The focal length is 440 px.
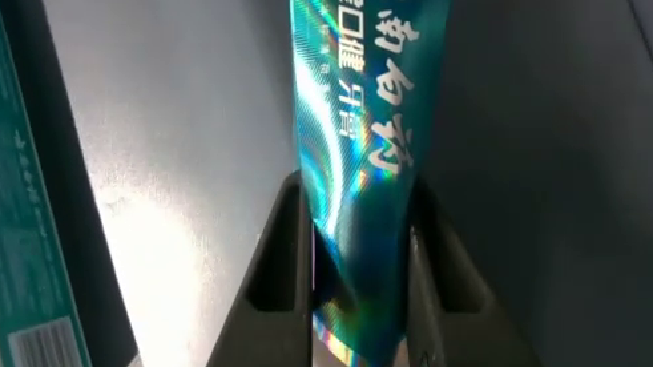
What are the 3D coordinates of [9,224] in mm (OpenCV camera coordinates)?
(-101, 13, 136)

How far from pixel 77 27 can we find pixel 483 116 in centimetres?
18.1

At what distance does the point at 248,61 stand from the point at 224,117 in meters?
0.028

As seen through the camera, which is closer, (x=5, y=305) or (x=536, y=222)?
(x=5, y=305)

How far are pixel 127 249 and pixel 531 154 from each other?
0.180 metres

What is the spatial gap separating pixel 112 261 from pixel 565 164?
0.658 feet

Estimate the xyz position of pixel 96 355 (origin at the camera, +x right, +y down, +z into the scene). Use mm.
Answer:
(-89, 67, 164)

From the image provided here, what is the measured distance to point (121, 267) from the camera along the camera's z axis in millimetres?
170

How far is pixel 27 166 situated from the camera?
15.6cm

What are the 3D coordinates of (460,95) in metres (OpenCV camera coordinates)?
(0.062, -0.041, 0.204)

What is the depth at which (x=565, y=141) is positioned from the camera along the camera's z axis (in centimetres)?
20.2

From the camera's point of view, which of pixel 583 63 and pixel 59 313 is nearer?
pixel 59 313

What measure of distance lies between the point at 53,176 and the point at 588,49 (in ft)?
0.798

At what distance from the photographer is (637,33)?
209 millimetres

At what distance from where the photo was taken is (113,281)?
6.66 inches

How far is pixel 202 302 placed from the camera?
17.4 cm

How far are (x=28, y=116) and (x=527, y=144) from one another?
0.214 meters

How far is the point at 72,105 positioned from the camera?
0.175 meters

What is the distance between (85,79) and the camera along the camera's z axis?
0.178 metres

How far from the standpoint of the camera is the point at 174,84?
187mm
